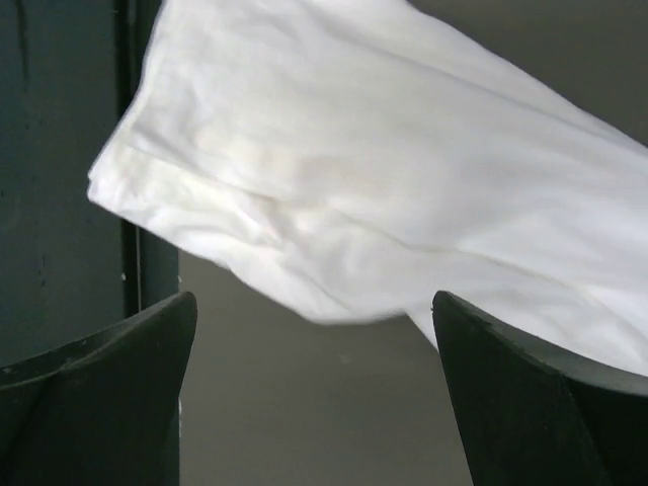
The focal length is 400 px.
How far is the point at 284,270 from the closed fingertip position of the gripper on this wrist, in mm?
108

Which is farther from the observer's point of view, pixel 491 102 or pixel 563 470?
pixel 491 102

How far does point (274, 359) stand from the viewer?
289 mm

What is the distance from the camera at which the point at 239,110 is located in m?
0.23

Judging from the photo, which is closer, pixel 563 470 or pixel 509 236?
pixel 563 470

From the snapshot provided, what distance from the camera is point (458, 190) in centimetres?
22.6

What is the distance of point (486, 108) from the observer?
21.8 cm

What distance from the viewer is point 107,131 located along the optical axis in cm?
26.0

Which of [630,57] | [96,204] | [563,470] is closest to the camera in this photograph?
[563,470]

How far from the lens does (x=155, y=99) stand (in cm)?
23.6

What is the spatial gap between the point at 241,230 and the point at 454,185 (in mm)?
132

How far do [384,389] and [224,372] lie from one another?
0.391 ft

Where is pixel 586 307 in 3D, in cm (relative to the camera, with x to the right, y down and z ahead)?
(15.1, 3.5, 22.6)

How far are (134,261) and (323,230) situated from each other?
5.65 inches

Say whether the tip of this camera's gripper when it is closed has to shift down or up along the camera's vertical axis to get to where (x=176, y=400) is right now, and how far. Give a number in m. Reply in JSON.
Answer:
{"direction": "down", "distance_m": 0.030}

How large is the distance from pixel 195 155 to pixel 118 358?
0.17 meters

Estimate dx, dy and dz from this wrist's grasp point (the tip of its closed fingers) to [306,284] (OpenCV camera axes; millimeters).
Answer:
(-7, 3, 101)

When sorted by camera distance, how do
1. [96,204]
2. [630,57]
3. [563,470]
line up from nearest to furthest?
1. [563,470]
2. [630,57]
3. [96,204]

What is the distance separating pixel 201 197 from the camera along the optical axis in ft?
0.82

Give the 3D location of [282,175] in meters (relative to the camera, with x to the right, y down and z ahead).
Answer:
(-0.025, -0.043, 0.240)

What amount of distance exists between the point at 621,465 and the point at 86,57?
12.34 inches

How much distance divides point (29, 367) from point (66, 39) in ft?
0.83

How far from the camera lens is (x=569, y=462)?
0.228 ft

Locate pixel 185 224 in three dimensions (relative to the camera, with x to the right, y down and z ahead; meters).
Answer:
(-0.089, -0.014, 0.257)

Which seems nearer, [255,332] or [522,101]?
[522,101]

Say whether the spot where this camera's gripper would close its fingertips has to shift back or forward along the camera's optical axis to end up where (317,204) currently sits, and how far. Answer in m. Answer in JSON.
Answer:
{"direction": "forward", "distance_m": 0.095}

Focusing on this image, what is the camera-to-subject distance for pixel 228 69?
230 mm
